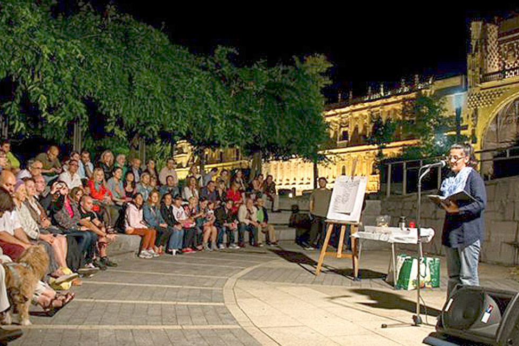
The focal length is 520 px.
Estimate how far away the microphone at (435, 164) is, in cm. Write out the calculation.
Edges: (421, 166), (446, 164)
Physical span across the view ≈ 29.3 cm
Span in pixels = sqrt((446 - 421)^2 + (166 - 164)^2) = 25 px
Depth = focal length * physical span / span in pixels = 520 * 29.3 / 25 = 609.4 cm
